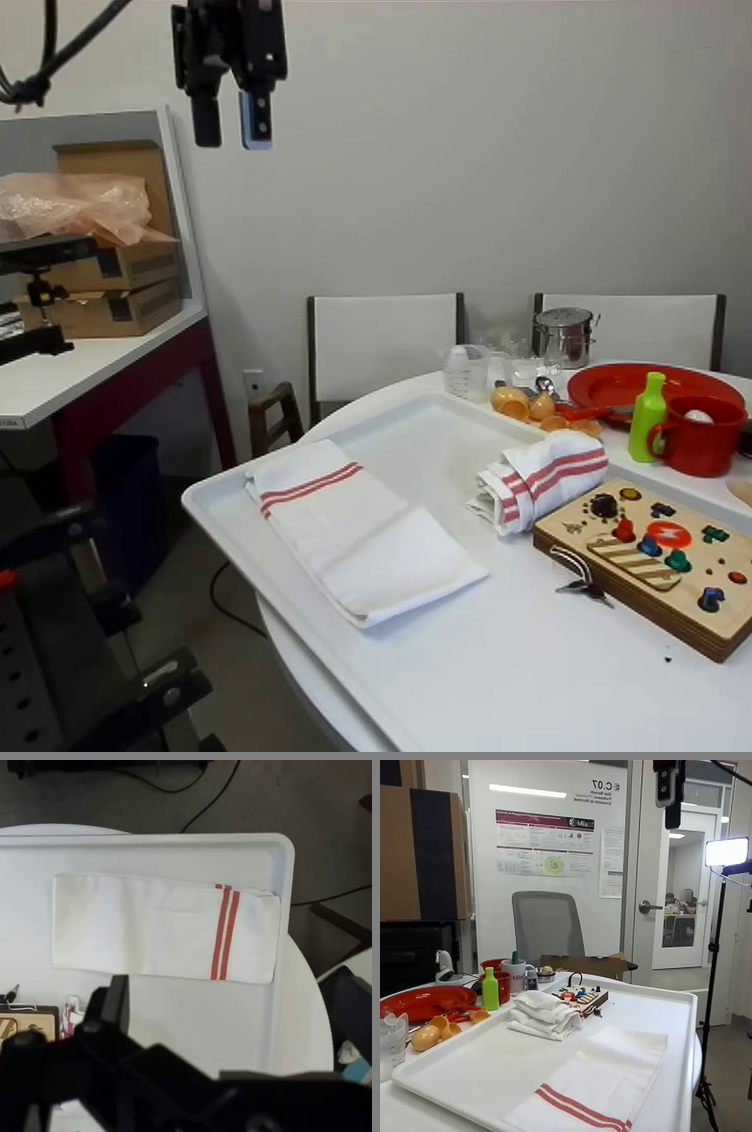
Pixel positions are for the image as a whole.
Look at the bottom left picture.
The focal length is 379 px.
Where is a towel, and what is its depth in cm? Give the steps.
Position in the image: (159, 928)
Opposite edges: (52, 919), (277, 935)
Span in the image = √((277 - 52)² + (935 - 919)²) = 226 px
True span ≈ 33.2 cm
Distance from the camera = focal length × true span / span in the image = 379 × 33.2 / 226 = 55.7 cm
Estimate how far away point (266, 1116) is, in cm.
7.6
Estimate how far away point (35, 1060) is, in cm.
10.1
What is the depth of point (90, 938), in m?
0.572
